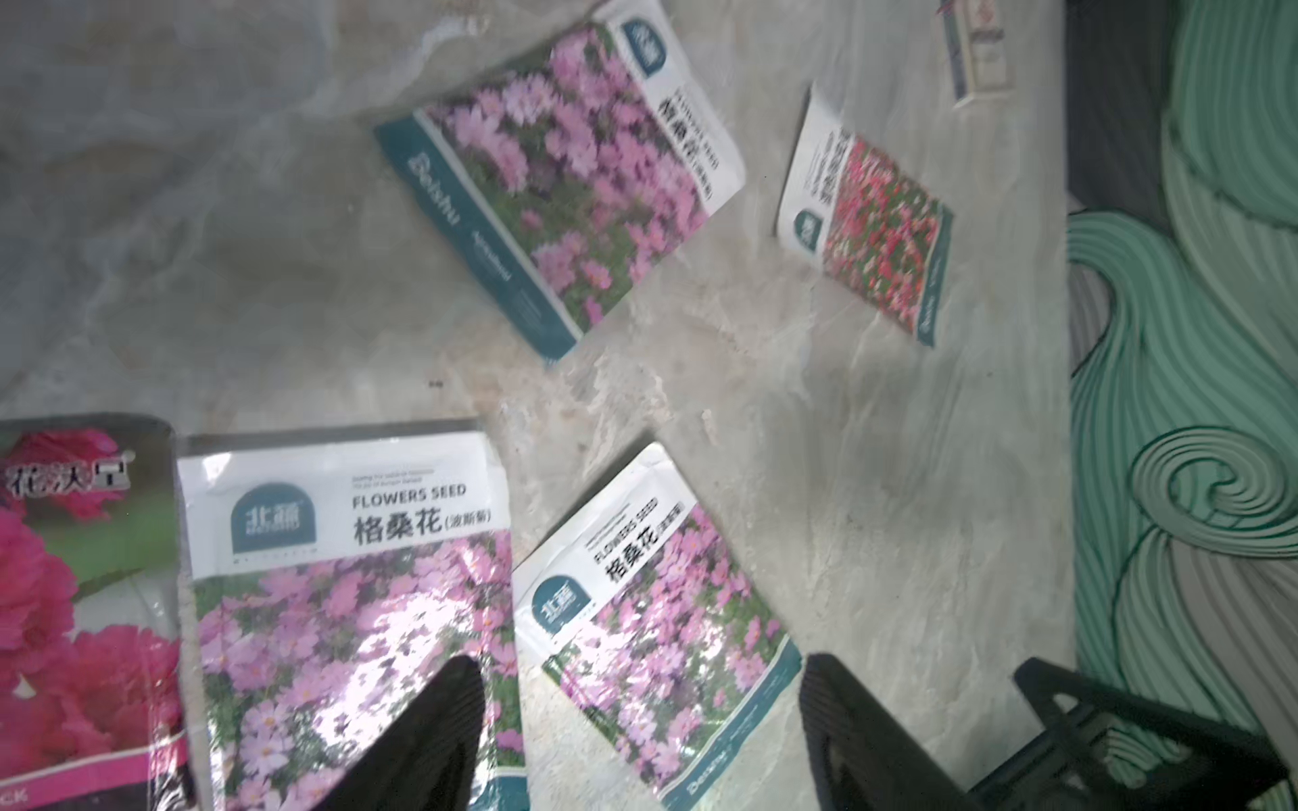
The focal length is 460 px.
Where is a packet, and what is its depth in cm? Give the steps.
Pixel: (651, 629)
Endpoints: (579, 707), (735, 567)
Span in the image = √((735 − 579)² + (707 − 567)²) = 210 px
Actual span ≈ 11.0 cm
Depth = focal length × actual span / span in the image = 460 × 11.0 / 210 = 24.1 cm
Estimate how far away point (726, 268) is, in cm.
27.5
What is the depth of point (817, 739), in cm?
8.7
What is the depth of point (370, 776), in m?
0.064
